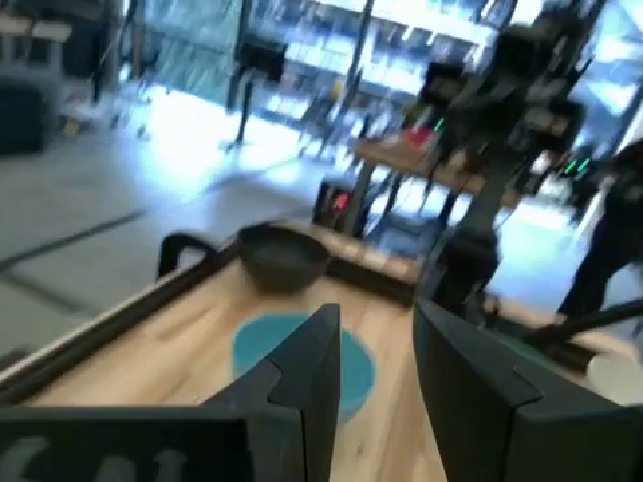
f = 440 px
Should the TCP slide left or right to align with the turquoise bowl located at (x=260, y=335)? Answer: To center on the turquoise bowl, the arm must translate left.
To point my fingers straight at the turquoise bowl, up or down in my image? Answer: For pointing at the turquoise bowl, the required shift in the wrist image is down.
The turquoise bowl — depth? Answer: The turquoise bowl appears at a camera distance of 47.7 centimetres.
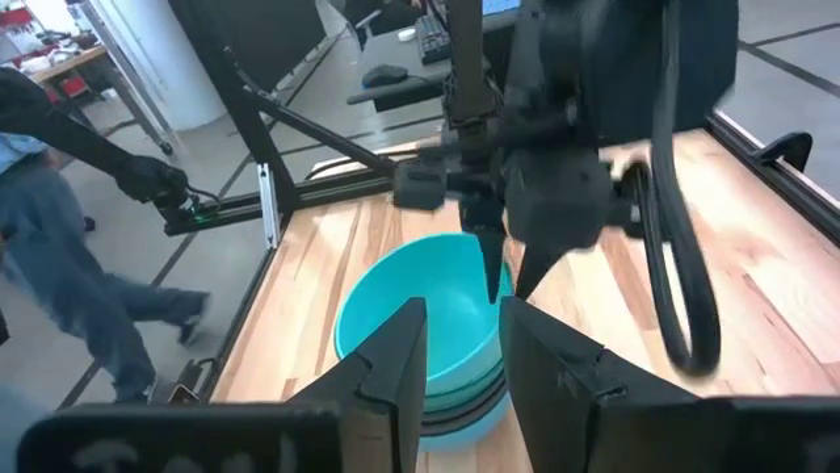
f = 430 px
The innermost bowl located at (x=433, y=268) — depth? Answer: The innermost bowl appears at a camera distance of 39.8 centimetres.
